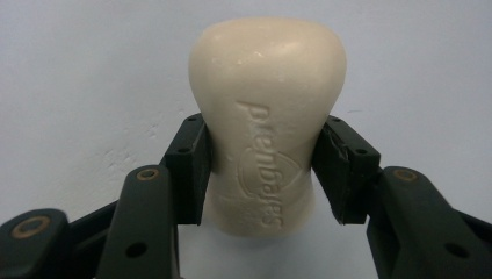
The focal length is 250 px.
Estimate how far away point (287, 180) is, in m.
0.095
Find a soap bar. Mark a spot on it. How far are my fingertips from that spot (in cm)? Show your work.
Where the fingertips would meet: at (257, 128), depth ≈ 10.8 cm
Soap bar: at (267, 65), depth ≈ 7.7 cm
Ahead = object depth - fingertip depth = 7.7 - 10.8 = -3.1 cm
Right of the fingertips ≈ 0.2 cm
Down from the fingertips ≈ -1.8 cm
Straight-line distance = √(ahead² + right² + down²) = √((-3.1)² + 0.2² + (-1.8)²) = 3.6 cm
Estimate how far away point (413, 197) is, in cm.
6.5
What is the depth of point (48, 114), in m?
0.131
